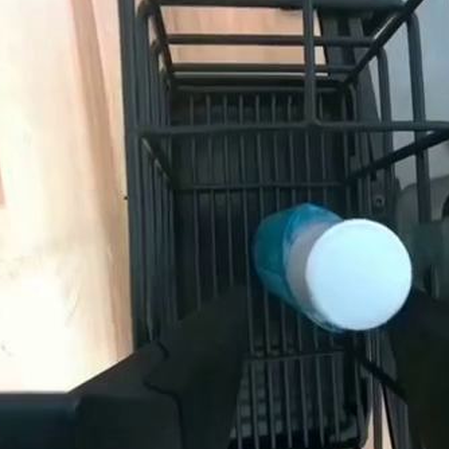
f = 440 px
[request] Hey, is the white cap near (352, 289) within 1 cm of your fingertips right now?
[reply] no
